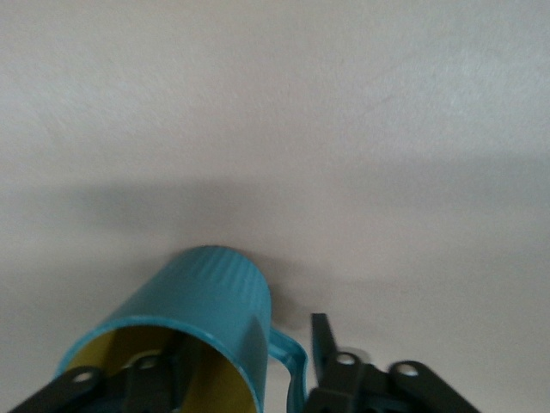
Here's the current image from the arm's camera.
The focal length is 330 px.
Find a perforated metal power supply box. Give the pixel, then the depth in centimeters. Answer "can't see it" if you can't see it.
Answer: can't see it
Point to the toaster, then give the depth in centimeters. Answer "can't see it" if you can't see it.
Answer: can't see it
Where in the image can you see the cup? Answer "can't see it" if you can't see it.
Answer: (198, 319)
